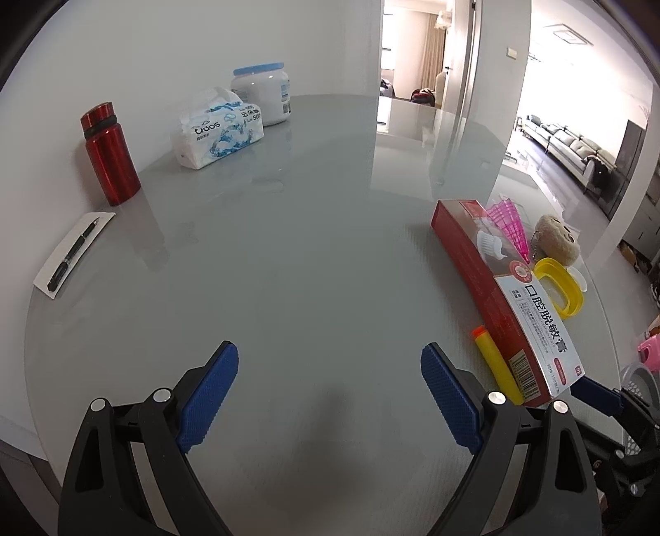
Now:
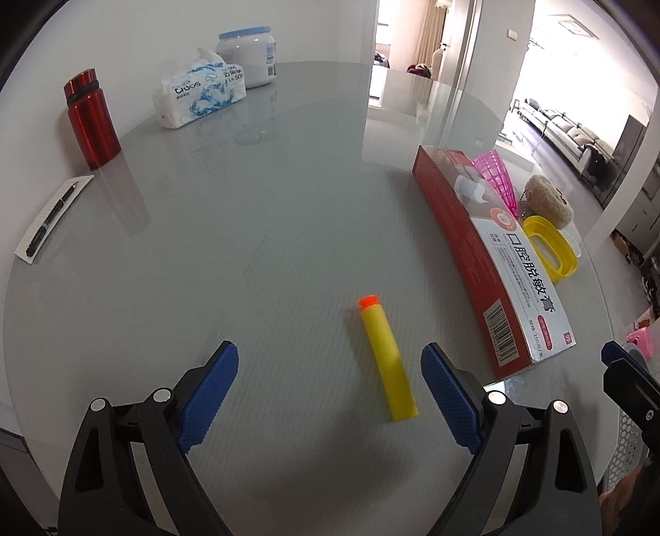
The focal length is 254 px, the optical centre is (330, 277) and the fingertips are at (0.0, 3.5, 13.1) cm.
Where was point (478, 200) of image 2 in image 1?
[498, 256]
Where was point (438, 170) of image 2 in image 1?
[459, 226]
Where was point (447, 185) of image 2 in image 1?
[470, 243]
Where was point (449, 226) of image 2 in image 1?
[473, 281]
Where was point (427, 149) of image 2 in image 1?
[445, 203]
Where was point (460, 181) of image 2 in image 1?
[481, 238]
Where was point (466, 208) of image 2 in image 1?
[490, 267]
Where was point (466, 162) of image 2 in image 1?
[482, 213]
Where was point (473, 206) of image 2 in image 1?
[495, 264]
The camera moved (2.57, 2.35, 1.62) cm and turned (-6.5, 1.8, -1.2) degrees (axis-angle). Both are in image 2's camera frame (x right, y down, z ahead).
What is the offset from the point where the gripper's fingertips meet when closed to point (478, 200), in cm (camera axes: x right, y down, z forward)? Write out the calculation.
Same point in image 1: (498, 256)
Lens distortion: too large to triangulate
Depth by eye ≈ 16.6 cm
Right of the camera ≈ 11.5 cm
Down from the camera ≈ -5.9 cm
Offset = (right, down, depth) − fingertips = (11.5, -5.9, 16.6) − (0.0, 3.5, 13.1) = (11.5, -9.4, 3.5) cm
Between the fingers? no
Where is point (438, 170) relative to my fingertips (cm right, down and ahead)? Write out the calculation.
Same point in image 1: (459, 226)
Lens distortion: too large to triangulate
Depth by eye ≈ 18.8 cm
Right of the camera ≈ 9.2 cm
Down from the camera ≈ -9.1 cm
Offset = (right, down, depth) − fingertips = (9.2, -9.1, 18.8) − (0.0, 3.5, 13.1) = (9.2, -12.6, 5.7) cm
Between the fingers? no
